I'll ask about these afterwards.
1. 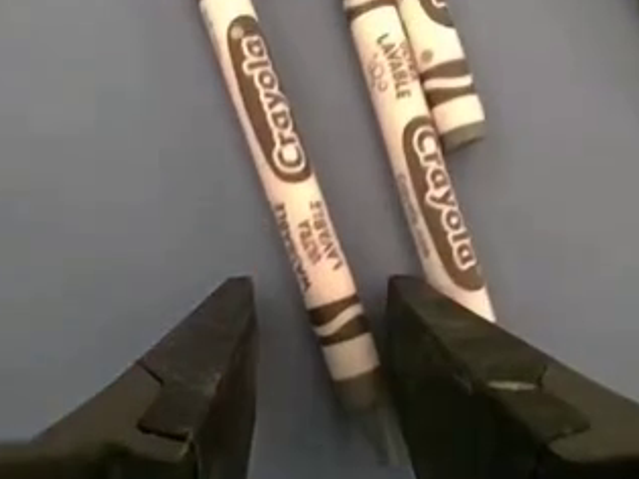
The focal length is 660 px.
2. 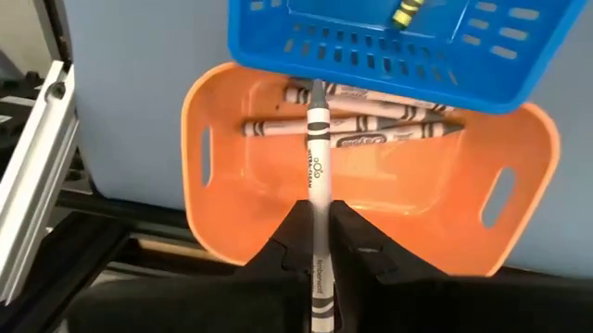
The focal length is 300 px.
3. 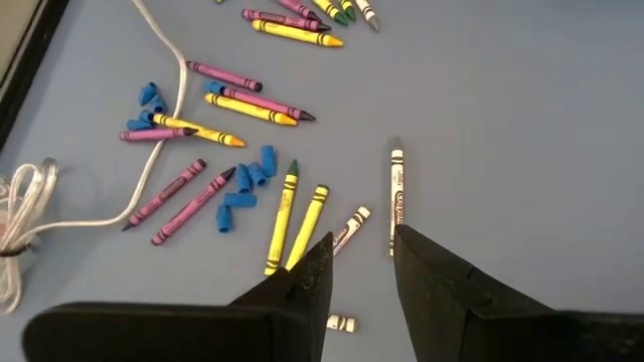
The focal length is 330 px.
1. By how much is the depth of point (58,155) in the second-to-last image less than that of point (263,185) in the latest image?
0.083 metres.
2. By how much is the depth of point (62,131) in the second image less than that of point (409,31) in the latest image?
0.092 metres.
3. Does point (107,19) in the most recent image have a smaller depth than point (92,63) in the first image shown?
No.
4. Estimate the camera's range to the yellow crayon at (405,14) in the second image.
0.141 metres.
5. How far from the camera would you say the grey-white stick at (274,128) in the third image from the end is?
0.104 metres.
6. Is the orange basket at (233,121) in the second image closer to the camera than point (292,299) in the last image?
No.
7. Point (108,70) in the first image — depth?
0.108 metres.
